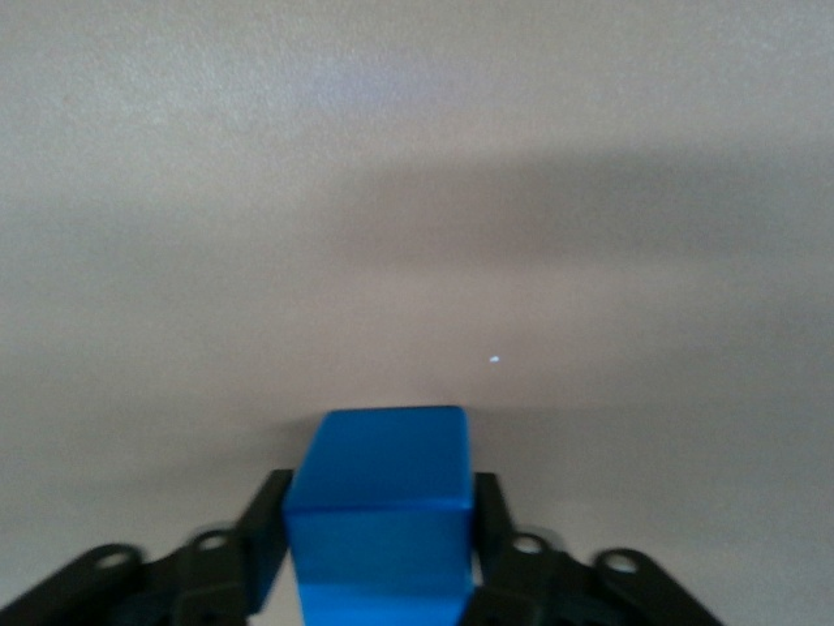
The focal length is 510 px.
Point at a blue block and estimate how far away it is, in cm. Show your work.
Position in the image: (378, 505)
Edge pixels: (284, 516), (471, 516)
Size in pixels = 471 - 284 = 187 px
Actual size ≈ 4.7 cm
Distance = focal length × actual size / size in pixels = 510 × 4.7 / 187 = 12.8 cm
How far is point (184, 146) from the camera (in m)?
0.148
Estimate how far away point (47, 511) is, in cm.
19.3
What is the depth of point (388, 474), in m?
0.138
